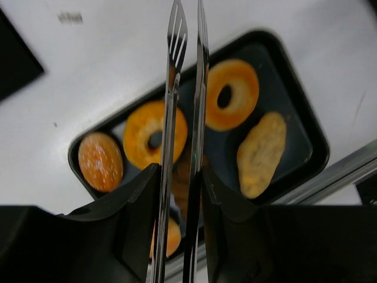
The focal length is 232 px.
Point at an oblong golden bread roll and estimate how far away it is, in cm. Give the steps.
Location: (261, 154)
Endpoints: (240, 145), (279, 162)
Size in pixels = √((279 - 240)² + (162 - 145)²) = 43 px
Real size ≈ 6.3 cm
Distance = focal length × real size / size in pixels = 232 × 6.3 / 43 = 34.0 cm
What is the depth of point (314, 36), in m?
0.34
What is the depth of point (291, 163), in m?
0.37
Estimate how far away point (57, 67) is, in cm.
31.3
